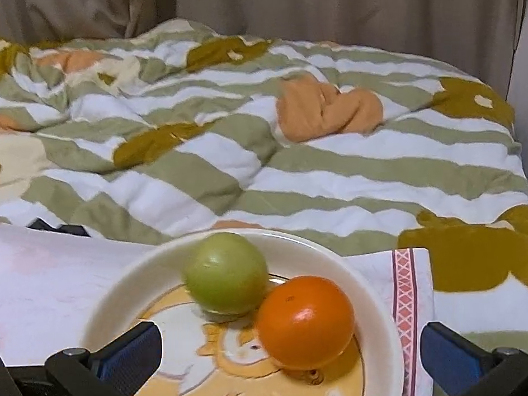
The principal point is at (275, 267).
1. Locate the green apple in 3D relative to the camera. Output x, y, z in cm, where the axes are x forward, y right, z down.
(25.8, -3.9, 3.0)
